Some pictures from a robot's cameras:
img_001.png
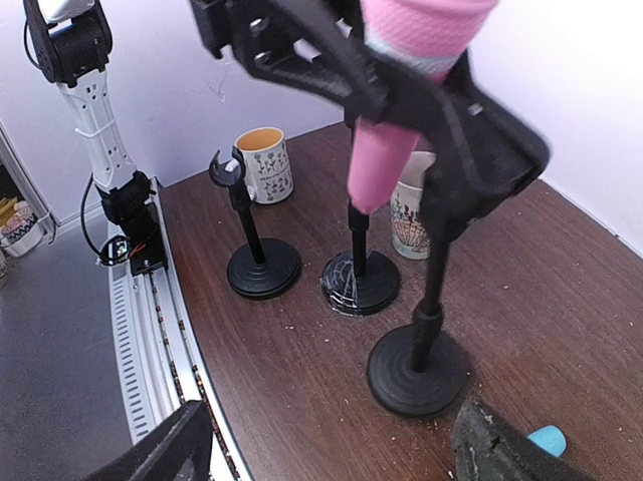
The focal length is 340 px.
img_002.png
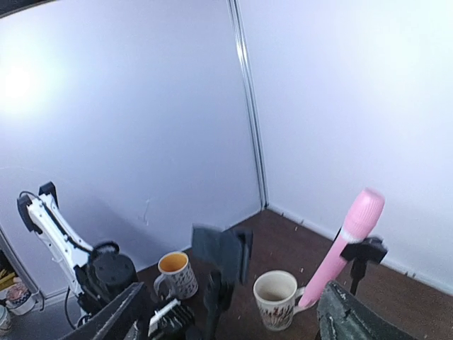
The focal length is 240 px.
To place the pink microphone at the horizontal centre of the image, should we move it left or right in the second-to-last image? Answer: Left.
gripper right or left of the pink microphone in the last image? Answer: Left.
